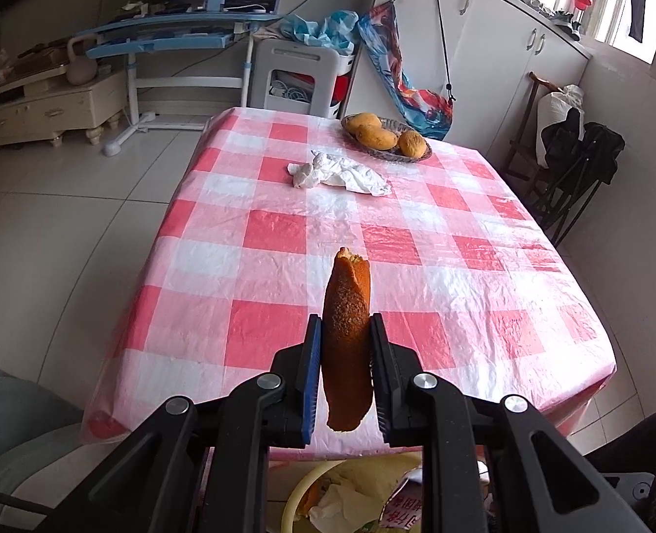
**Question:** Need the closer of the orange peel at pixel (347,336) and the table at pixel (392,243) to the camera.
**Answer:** the orange peel

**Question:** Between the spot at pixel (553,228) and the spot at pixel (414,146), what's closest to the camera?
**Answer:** the spot at pixel (414,146)

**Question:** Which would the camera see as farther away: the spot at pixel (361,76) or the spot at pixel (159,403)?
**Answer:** the spot at pixel (361,76)

